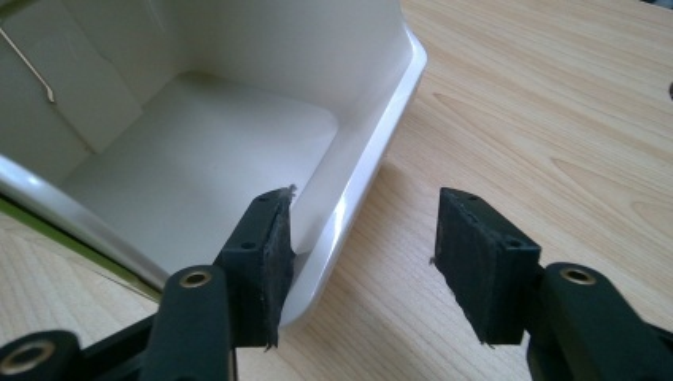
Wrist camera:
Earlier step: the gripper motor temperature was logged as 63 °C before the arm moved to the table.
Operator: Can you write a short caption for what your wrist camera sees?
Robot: A pale, open container sits on a light wood-grain surface in front of two dark gripper jaws.
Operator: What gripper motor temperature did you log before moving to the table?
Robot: The gripper motor temperature was logged as 63 °C.
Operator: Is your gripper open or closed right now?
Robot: My gripper is open, with a clear gap between its two jaws.
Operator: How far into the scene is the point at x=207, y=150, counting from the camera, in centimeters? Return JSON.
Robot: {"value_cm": 19.4}
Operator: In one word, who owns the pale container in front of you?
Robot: Unknown
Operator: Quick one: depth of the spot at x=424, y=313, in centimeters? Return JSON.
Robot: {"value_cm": 14.1}
